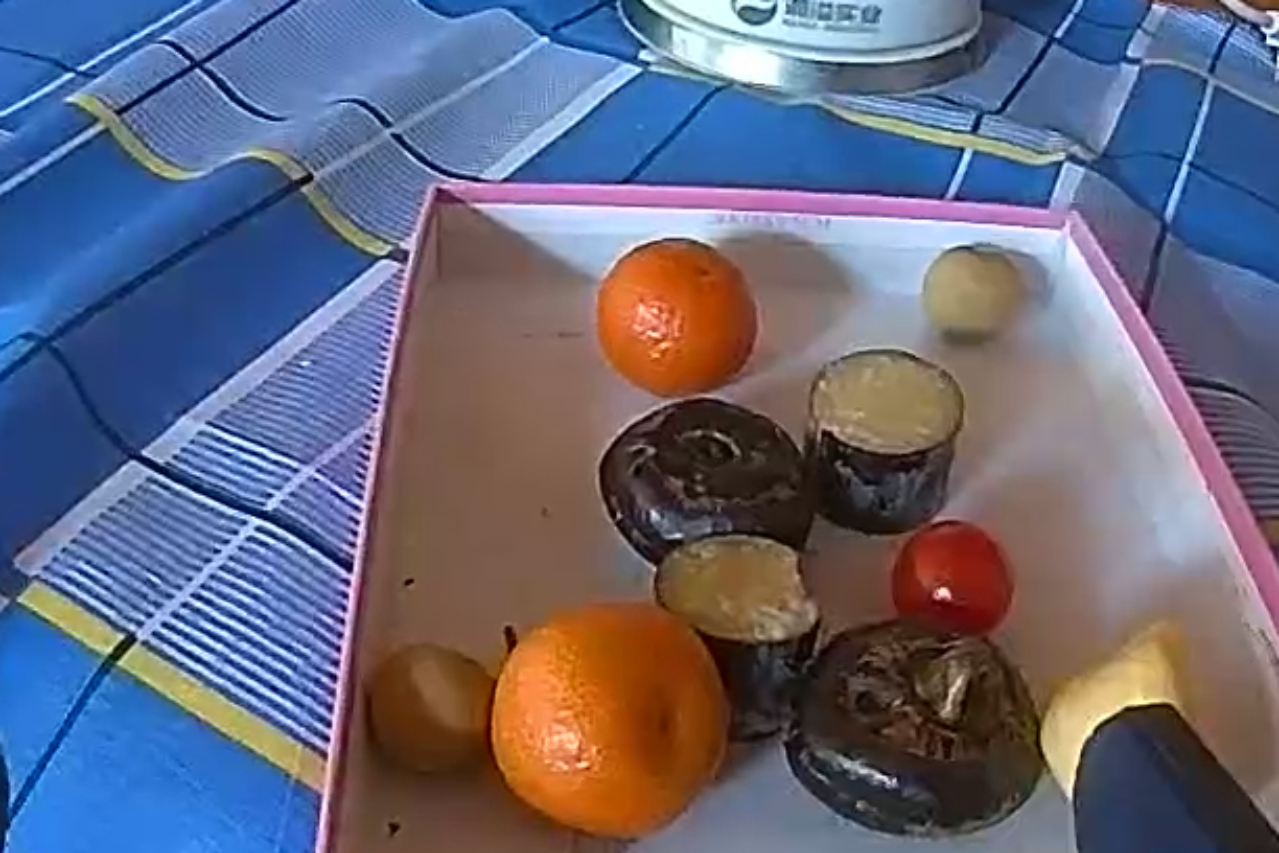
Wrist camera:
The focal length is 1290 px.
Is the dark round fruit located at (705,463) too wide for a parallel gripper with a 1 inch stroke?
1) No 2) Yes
2

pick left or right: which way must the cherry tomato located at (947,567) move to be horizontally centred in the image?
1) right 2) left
2

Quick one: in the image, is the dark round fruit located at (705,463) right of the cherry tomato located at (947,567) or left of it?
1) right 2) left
2

